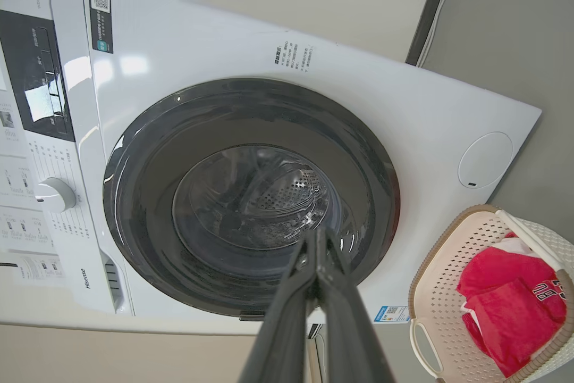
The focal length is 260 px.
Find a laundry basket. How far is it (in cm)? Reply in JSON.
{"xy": [483, 224], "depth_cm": 47.8}
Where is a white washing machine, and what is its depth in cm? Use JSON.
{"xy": [228, 133], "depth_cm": 39.4}
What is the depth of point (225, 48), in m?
0.37
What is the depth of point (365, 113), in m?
0.44
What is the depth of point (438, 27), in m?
0.87
